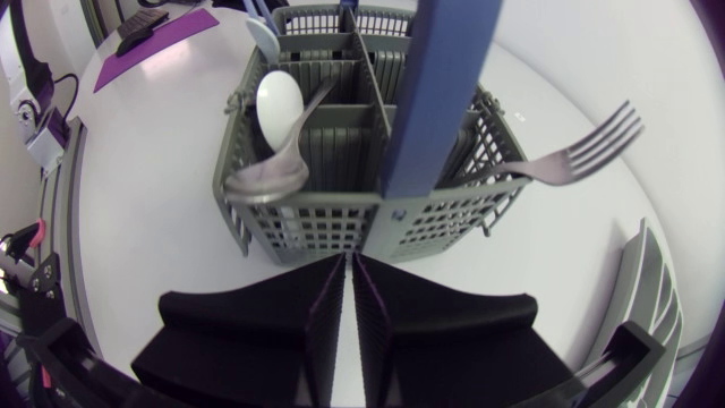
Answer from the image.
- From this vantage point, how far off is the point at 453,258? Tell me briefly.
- Relative to the camera, the point at 453,258 sits at a depth of 20.6 cm.
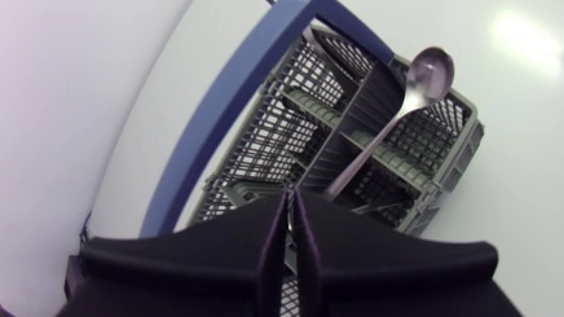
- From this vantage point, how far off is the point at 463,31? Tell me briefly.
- Relative to the camera, the point at 463,31 sits at a depth of 24.1 cm.
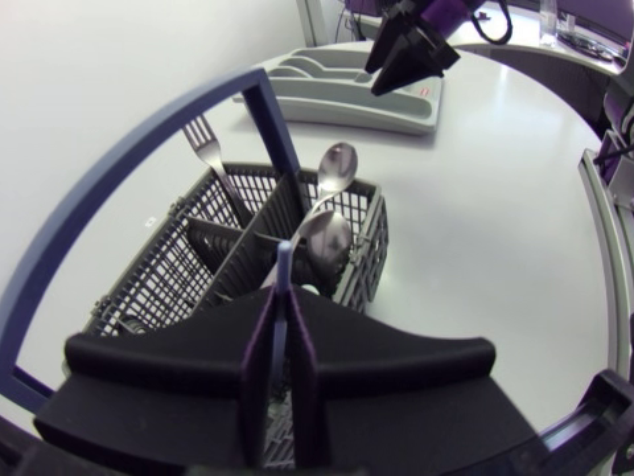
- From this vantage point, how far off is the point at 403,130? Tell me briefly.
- Relative to the camera, the point at 403,130 sits at a depth of 42.5 cm.
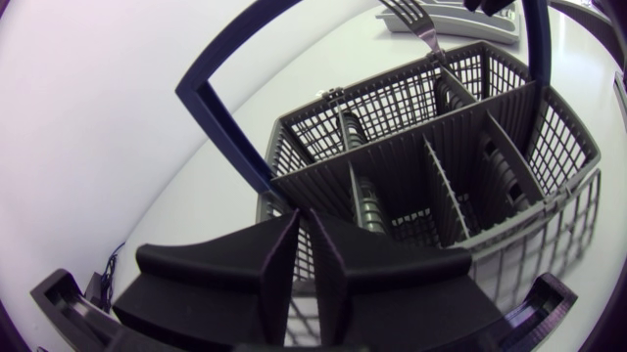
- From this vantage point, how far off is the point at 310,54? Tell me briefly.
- Relative to the camera, the point at 310,54 sits at a depth of 62.9 cm.
